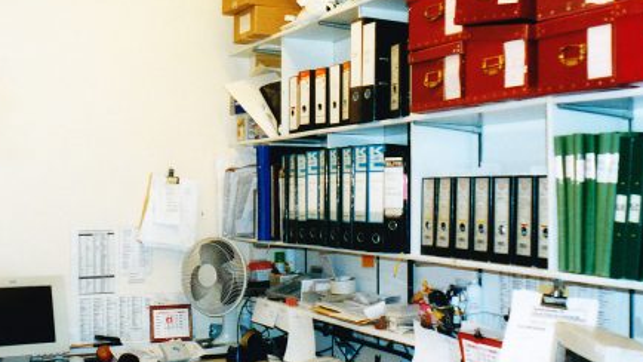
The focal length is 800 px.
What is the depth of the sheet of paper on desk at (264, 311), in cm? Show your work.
Opposite edges: (252, 309), (278, 316)
True span ≈ 11.6 cm
Span in pixels = sqrt((278 - 252)^2 + (316 - 309)^2) = 27 px
Depth = focal length * true span / span in pixels = 800 * 11.6 / 27 = 343.7 cm
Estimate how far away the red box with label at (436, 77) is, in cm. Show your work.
Opposite edges: (438, 45), (437, 110)
True span ≈ 19.6 cm
Span in pixels = sqrt((438 - 437)^2 + (110 - 45)^2) = 65 px
Depth = focal length * true span / span in pixels = 800 * 19.6 / 65 = 241.2 cm
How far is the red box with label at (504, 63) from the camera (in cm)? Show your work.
Opposite edges: (498, 25), (498, 101)
True span ≈ 20.6 cm
Span in pixels = 101 - 25 = 76 px
Depth = focal length * true span / span in pixels = 800 * 20.6 / 76 = 216.8 cm
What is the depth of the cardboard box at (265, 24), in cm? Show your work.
Opposite edges: (232, 29), (298, 11)
True span ≈ 30.4 cm
Span in pixels = sqrt((298 - 232)^2 + (29 - 11)^2) = 68 px
Depth = focal length * true span / span in pixels = 800 * 30.4 / 68 = 357.6 cm
